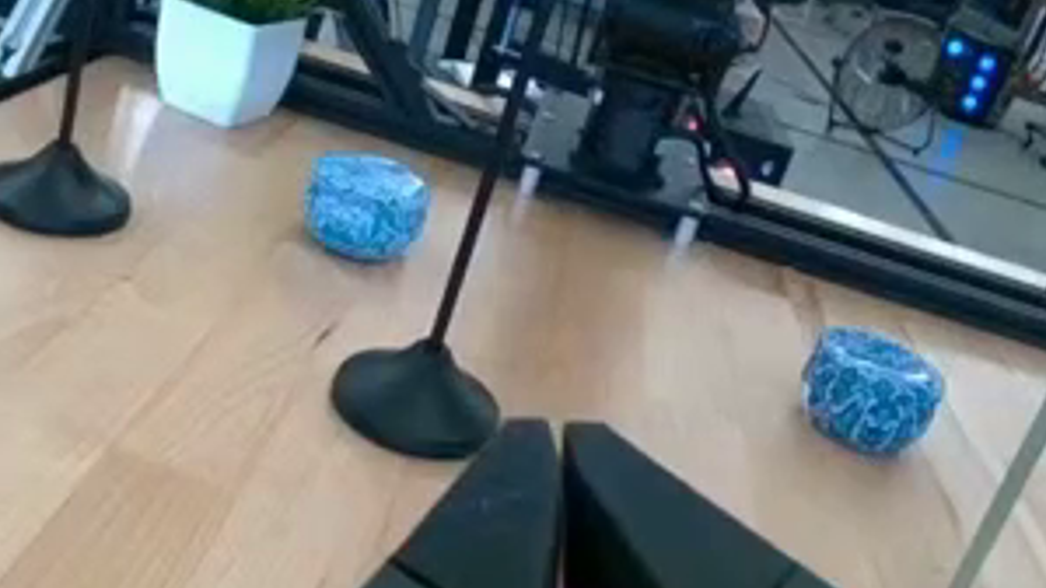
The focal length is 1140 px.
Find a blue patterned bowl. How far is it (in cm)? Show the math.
Location: (872, 390)
Edge pixels: (809, 362), (928, 422)
Size in the image = √((928 - 809)² + (422 - 362)²) = 133 px
Actual size ≈ 5.9 cm
Distance = focal length · actual size / size in the image = 1140 · 5.9 / 133 = 50.6 cm
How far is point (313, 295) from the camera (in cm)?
51.9
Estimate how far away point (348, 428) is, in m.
0.430
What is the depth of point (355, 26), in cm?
73.2
